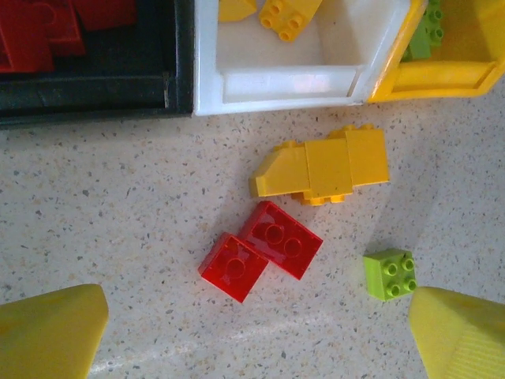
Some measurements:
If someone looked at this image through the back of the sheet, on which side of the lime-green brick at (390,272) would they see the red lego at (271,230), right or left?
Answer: right
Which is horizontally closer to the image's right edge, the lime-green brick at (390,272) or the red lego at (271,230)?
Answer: the lime-green brick
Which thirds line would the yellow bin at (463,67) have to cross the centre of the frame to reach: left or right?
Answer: left
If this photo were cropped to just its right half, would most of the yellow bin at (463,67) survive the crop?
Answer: yes
